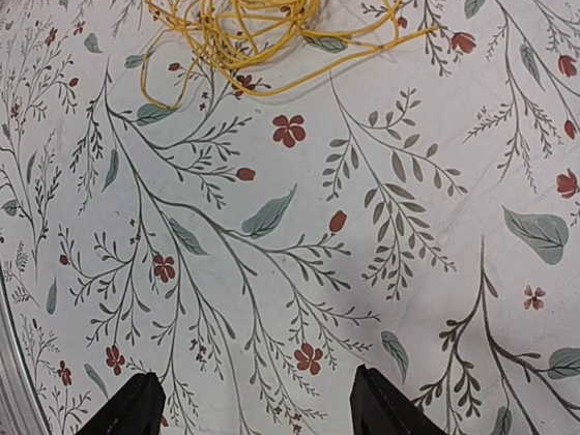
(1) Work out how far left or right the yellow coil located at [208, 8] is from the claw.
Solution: 2.5 centimetres to the left.
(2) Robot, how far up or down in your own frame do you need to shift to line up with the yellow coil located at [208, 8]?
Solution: 11.5 centimetres up.
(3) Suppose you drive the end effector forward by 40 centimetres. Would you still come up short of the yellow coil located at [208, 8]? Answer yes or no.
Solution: No.
